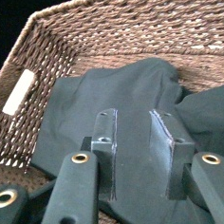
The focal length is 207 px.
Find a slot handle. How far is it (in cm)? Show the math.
Location: (17, 92)
Edge pixels: (7, 114), (31, 71)
Apparent size = √((31 - 7)² + (114 - 71)²) = 49 px
Real size ≈ 8.5 cm
Depth = focal length × real size / apparent size = 207 × 8.5 / 49 = 35.9 cm
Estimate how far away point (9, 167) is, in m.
0.327
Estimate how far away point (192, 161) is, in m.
0.076
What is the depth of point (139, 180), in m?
0.196
